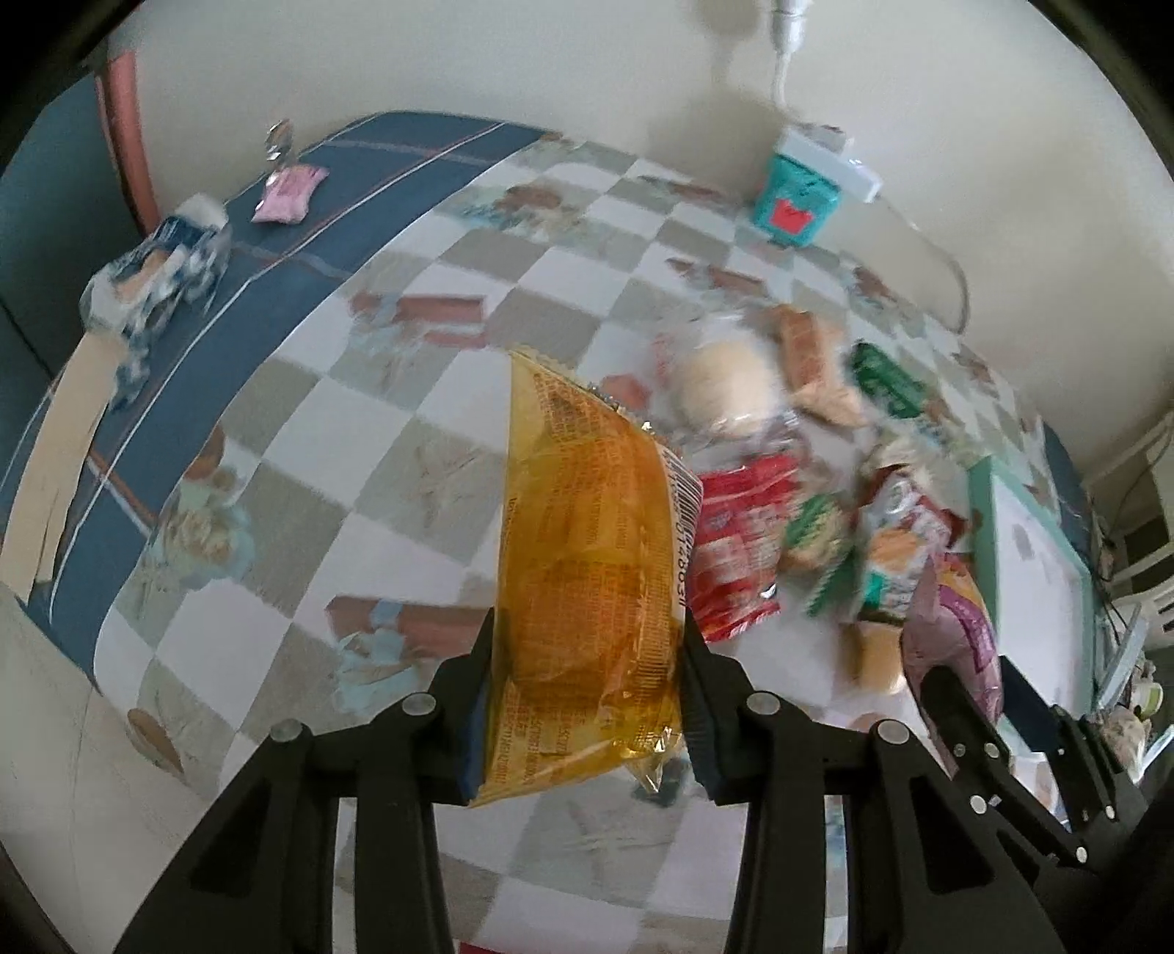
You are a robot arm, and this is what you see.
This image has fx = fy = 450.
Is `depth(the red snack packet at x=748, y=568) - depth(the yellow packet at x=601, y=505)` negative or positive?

positive

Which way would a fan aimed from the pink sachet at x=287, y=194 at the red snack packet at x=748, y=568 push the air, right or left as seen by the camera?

right

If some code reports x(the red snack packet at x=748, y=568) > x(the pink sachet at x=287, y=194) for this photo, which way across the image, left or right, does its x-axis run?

right

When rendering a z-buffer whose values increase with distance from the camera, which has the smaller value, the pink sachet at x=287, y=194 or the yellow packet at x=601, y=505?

the yellow packet

